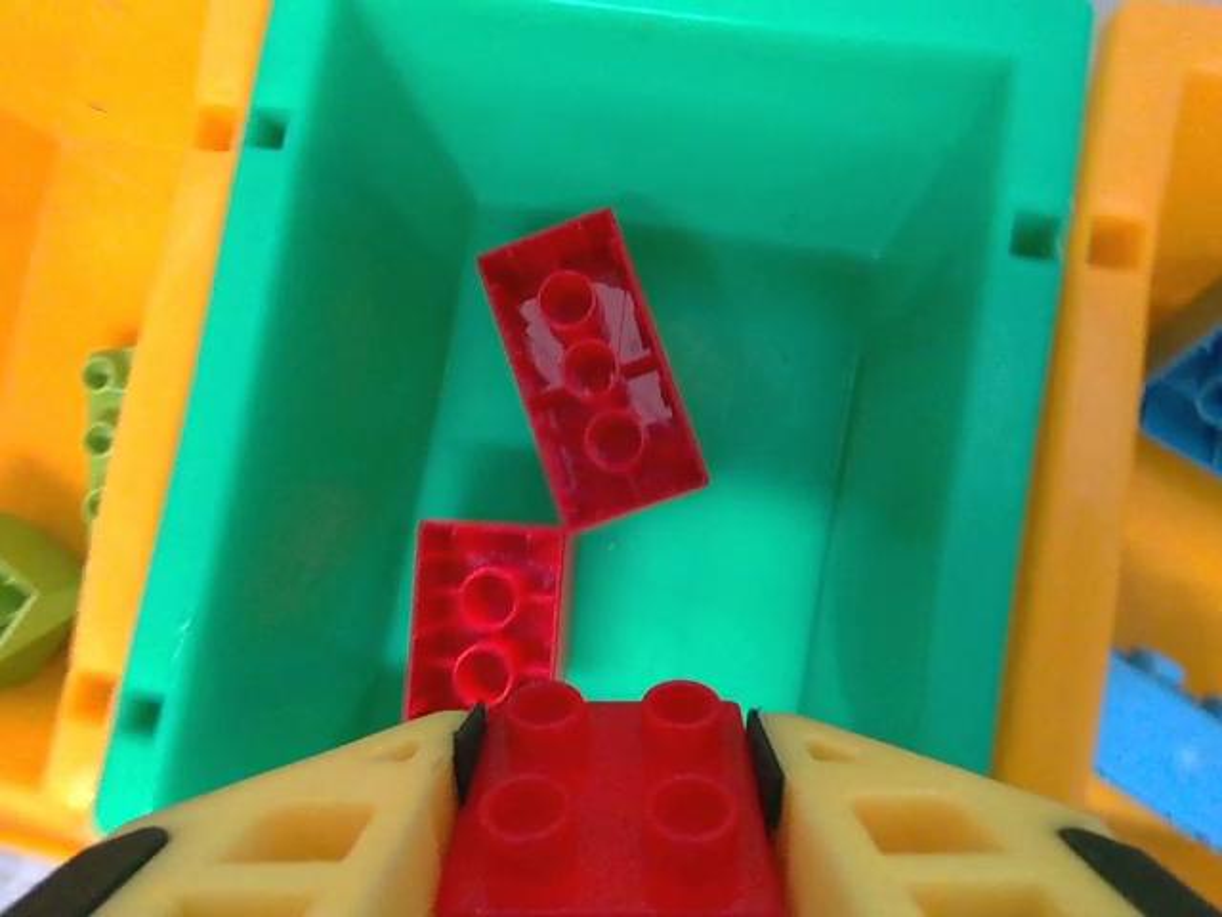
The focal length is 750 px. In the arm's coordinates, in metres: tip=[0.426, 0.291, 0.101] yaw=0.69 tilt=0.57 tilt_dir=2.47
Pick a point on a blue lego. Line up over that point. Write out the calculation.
Blue lego: at (1159, 736)
Spot straight below the gripper: (616, 750)
Offset right in the picture ≈ 0.100 m
Offset up in the picture ≈ -0.012 m
Picture right, in the arm's axes = (cos(yaw), sin(yaw)) = (cos(0.69), sin(0.69)) = (0.771, 0.637)
Picture up, in the arm's axes = (-sin(yaw), cos(yaw)) = (-0.637, 0.771)
Move = offset right × picture right + offset up × picture up = 0.100 × (0.771, 0.637) + (-0.012) × (-0.637, 0.771) = (0.085, 0.054) m
New position = tip + move = (0.426, 0.291) + (0.085, 0.054) = (0.511, 0.345) m
Length of the move = √(0.085² + 0.054²) = 0.101 m
Already lined up (within 0.02 m)? 0.101 ≥ 0.02, so no
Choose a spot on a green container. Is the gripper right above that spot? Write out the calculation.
Green container: at (837, 553)
Spot straight below the gripper: (616, 750)
Offset right in the picture ≈ 0.040 m
Offset up in the picture ≈ 0.024 m
Picture right, in the arm's axes = (cos(yaw), sin(yaw)) = (cos(0.69), sin(0.69)) = (0.771, 0.637)
Picture up, in the arm's axes = (-sin(yaw), cos(yaw)) = (-0.637, 0.771)
Move = offset right × picture right + offset up × picture up = 0.040 × (0.771, 0.637) + 0.024 × (-0.637, 0.771) = (0.016, 0.044) m
New position = tip + move = (0.426, 0.291) + (0.016, 0.044) = (0.442, 0.335) m
Length of the move = √(0.016² + 0.044²) = 0.047 m
Lined up (within 0.02 m)? 0.047 ≥ 0.02, so no
